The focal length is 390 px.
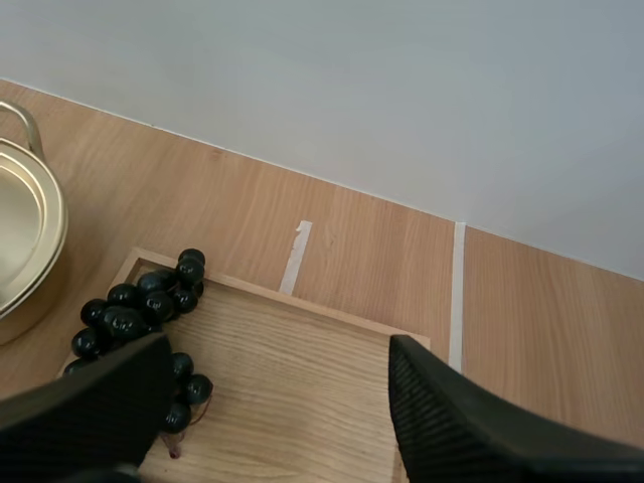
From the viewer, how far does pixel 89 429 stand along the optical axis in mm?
76

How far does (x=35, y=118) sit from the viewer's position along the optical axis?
39.1 cm

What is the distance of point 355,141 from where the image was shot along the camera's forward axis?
1.219ft

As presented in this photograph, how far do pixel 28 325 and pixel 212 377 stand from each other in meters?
0.14

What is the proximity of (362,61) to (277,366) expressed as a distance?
0.25 metres

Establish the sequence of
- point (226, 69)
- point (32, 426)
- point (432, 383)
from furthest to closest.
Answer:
point (226, 69)
point (432, 383)
point (32, 426)

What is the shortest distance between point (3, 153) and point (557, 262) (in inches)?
20.81

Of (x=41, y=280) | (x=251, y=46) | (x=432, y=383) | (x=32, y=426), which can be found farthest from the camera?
(x=251, y=46)

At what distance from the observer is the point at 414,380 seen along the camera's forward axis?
0.09 m

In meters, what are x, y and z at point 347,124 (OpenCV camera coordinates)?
(0.021, -0.111, 0.357)

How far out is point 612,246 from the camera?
0.41 meters

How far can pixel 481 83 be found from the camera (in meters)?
0.29

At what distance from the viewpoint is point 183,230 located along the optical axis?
363 mm

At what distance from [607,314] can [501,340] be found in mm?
140

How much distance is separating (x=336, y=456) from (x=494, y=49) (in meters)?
0.32

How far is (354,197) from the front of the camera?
0.42 meters

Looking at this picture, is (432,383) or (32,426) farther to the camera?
(432,383)

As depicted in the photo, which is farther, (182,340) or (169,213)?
(169,213)

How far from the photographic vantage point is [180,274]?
287 mm

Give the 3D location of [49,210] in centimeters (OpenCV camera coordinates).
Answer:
(-19.1, -2.4, 26.8)

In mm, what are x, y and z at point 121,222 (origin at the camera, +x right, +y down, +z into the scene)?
(-186, -21, 354)

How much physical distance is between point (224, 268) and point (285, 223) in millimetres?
76

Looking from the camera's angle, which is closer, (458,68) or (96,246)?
(458,68)
